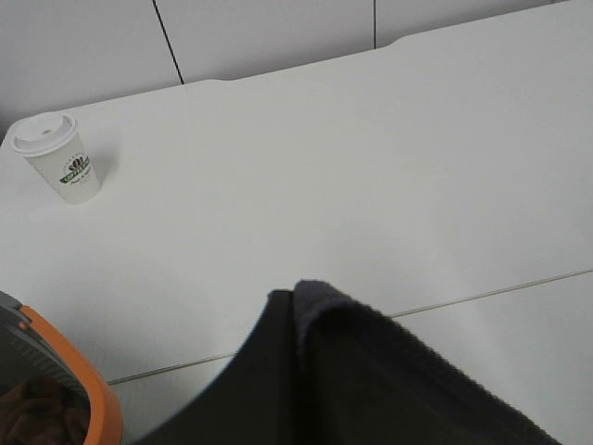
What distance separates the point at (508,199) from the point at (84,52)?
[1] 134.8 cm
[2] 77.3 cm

2

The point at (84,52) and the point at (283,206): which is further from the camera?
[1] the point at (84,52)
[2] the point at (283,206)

1

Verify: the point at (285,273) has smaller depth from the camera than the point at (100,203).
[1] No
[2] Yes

2

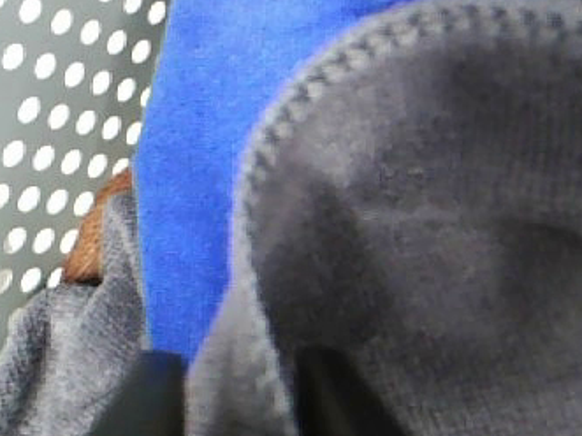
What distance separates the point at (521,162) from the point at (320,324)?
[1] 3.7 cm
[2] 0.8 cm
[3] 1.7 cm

1

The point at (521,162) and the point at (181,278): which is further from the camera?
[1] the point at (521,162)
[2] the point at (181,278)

2

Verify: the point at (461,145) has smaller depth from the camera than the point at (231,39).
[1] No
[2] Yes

2

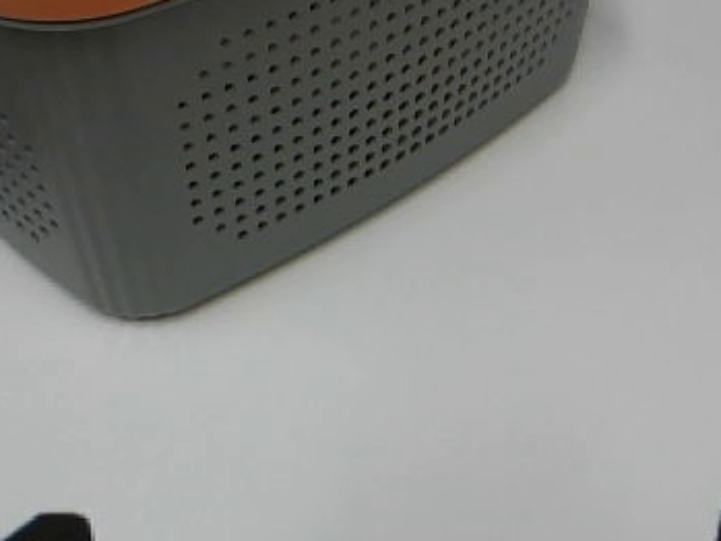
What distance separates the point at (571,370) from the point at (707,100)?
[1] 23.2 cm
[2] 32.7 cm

1

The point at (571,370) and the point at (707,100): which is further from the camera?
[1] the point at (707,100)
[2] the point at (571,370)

1

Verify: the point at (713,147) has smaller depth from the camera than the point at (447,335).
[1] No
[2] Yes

1

